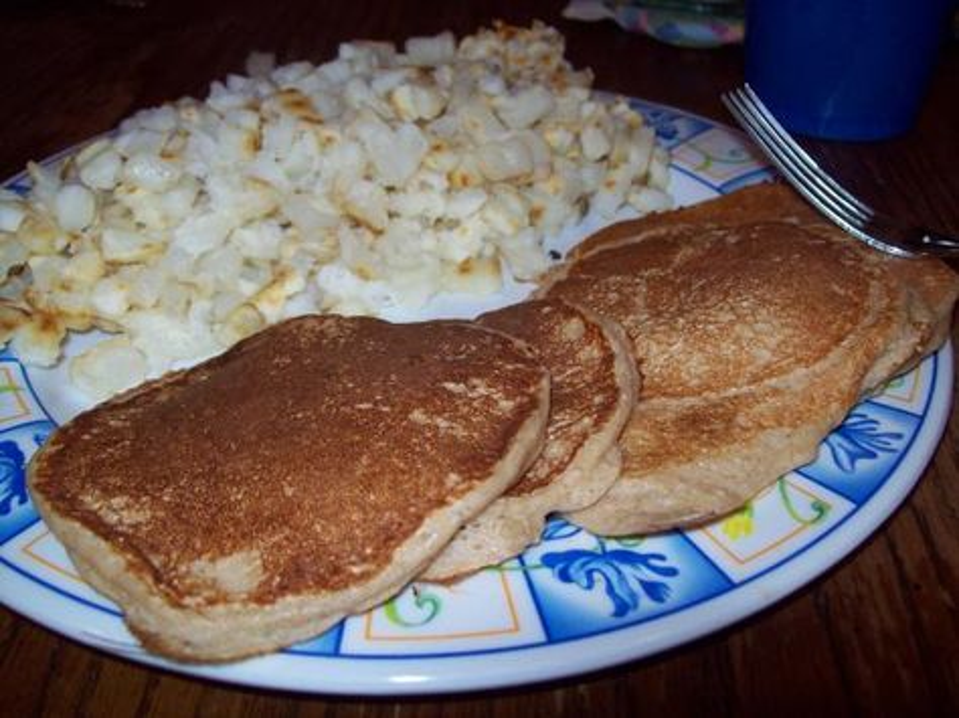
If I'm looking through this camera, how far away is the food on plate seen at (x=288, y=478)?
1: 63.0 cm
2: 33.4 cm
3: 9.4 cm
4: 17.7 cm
2: 33.4 cm
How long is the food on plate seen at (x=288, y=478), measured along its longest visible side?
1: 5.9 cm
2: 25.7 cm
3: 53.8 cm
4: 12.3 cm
4: 12.3 cm
